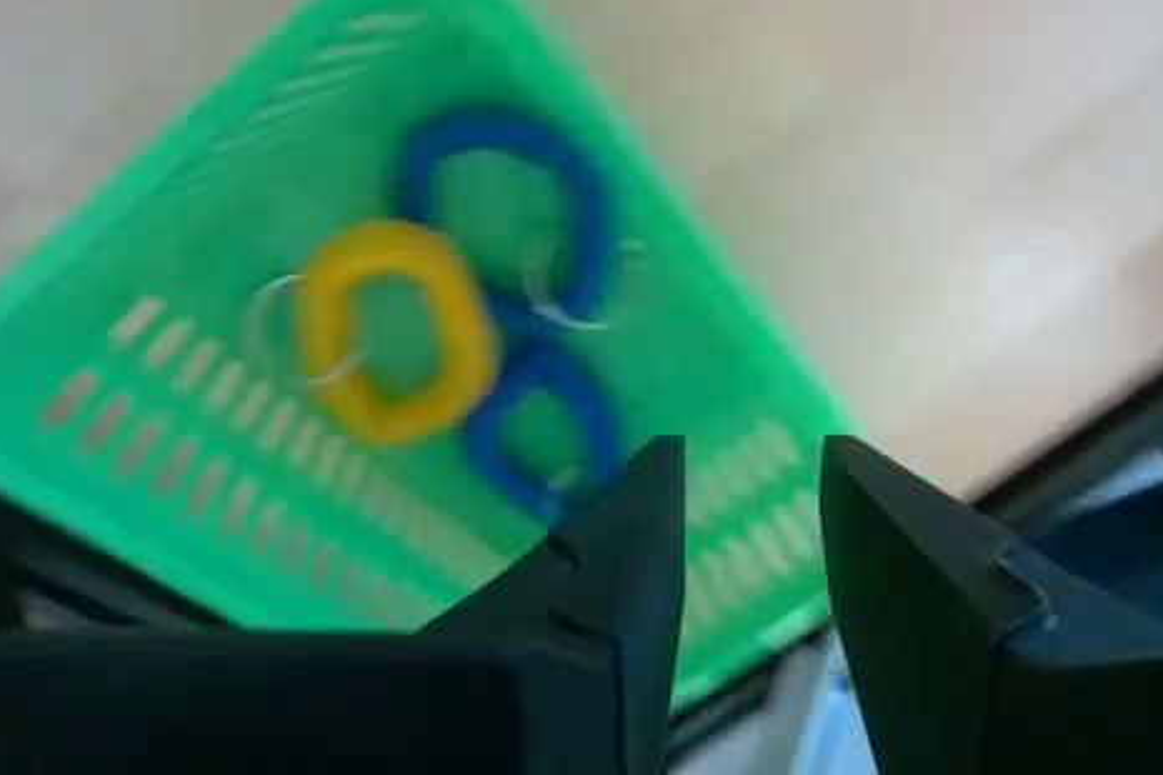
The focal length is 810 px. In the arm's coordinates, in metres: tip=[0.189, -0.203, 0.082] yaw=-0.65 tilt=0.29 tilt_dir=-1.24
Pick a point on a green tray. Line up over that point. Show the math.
Green tray: pixel (93, 396)
Going straight down, the gripper lands at: (629, 235)
Error right in the picture: about -0.104 m
Error up in the picture: about -0.011 m
Picture right, in the arm's axes = (cos(yaw), sin(yaw)) = (cos(-0.65), sin(-0.65)) = (0.796, -0.605)
Picture up, in the arm's axes = (-sin(yaw), cos(yaw)) = (0.605, 0.796)
Move = error right * picture right + error up * picture up = -0.104 * (0.796, -0.605) + (-0.011) * (0.605, 0.796) = (-0.089, 0.054) m
Goal = tip + move = (0.189, -0.203) + (-0.089, 0.054) = (0.100, -0.149) m
Length of the move = sqrt((-0.089)^2 + 0.054^2) = 0.104 m
Lined up already (within 0.02 m)? 0.104 >= 0.02, so no
